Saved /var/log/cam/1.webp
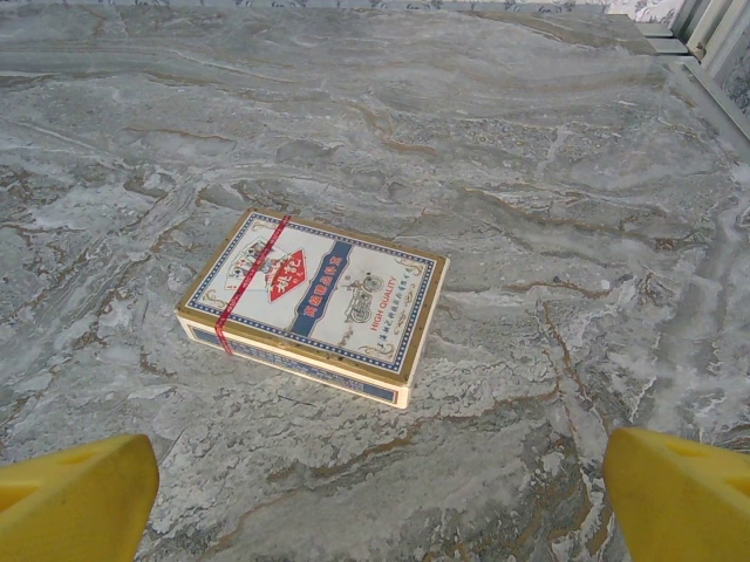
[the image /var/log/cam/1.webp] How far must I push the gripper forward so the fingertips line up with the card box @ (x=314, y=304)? ~3.1 inches.
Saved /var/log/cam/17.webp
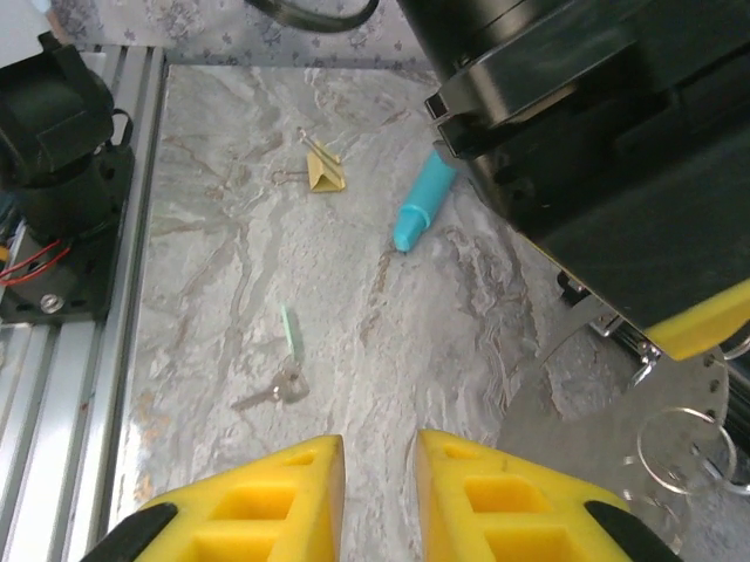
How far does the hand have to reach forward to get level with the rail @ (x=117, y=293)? ~9.7 inches.
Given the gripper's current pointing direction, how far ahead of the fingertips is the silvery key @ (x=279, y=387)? ~7.6 inches.
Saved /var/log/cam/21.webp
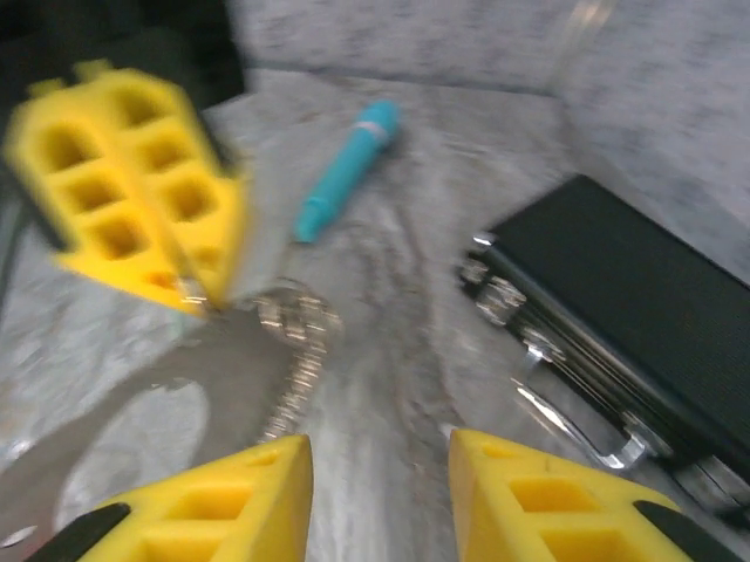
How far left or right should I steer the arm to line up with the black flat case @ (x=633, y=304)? Right 8.2 inches.
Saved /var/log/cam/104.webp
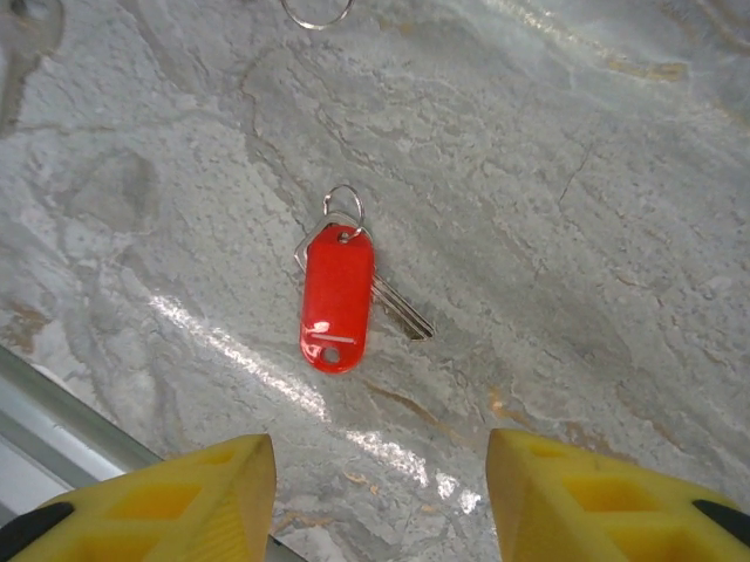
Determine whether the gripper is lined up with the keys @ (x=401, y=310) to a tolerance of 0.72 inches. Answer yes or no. Yes.
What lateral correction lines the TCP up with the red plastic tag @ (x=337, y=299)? Left 0.5 inches.
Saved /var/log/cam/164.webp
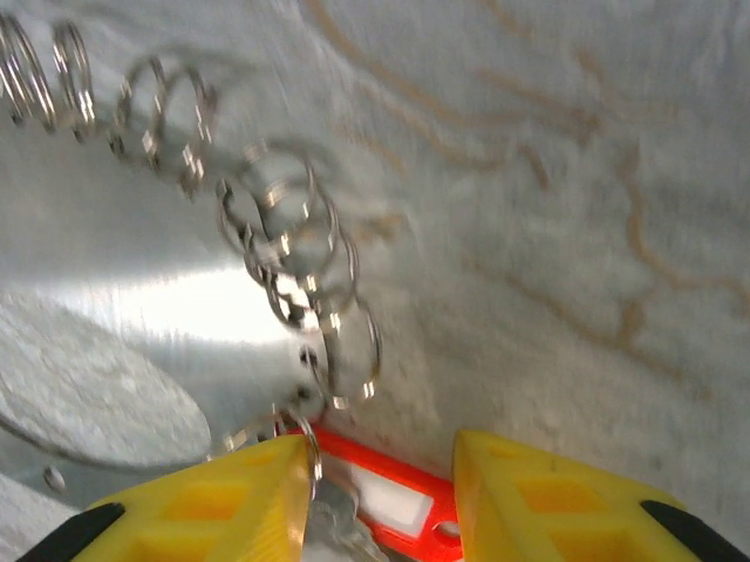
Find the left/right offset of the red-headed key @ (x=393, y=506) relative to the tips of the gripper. Right 0.1 inches.
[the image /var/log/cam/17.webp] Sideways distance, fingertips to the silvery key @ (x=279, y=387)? Left 2.7 inches.
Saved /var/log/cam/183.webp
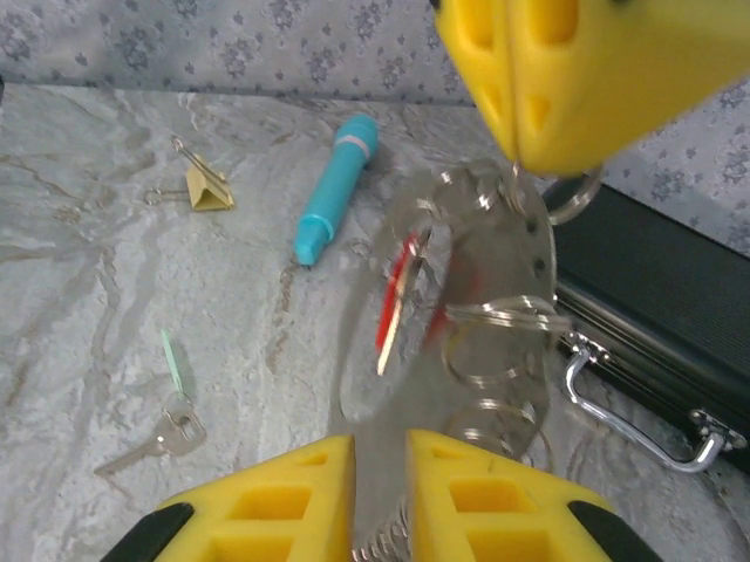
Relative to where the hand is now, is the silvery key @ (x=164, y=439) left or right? Left.
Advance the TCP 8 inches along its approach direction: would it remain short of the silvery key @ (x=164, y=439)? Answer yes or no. No.
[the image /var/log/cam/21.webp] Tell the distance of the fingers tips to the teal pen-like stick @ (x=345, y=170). ~15.5 inches.
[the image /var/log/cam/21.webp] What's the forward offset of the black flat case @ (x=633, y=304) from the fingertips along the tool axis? ~10.0 inches.
